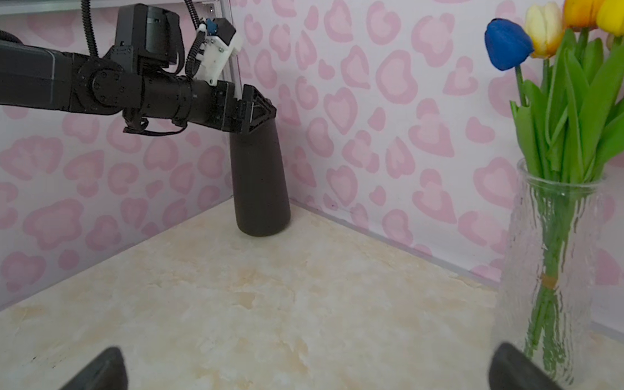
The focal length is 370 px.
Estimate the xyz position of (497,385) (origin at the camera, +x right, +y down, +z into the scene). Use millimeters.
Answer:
(44, 42, 95)

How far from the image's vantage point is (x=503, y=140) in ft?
1.517

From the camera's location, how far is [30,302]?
555 millimetres

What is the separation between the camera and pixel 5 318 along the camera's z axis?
52.8cm

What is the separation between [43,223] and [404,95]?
62.6 cm

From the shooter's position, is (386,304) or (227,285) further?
(227,285)

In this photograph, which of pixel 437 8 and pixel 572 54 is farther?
pixel 437 8

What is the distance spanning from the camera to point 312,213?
71.2 cm

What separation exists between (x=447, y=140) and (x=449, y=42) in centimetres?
12.3

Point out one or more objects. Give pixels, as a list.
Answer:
- glass vase [548, 258]

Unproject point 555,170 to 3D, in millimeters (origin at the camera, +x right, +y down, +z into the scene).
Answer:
(210, -22, 325)

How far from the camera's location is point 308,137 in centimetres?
70.7

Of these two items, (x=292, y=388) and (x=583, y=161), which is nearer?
(x=583, y=161)

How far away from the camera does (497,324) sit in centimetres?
40.9

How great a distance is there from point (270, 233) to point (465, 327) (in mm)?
330

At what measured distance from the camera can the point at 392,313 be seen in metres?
0.482

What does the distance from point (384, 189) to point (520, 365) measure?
541 mm

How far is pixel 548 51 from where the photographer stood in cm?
32.3
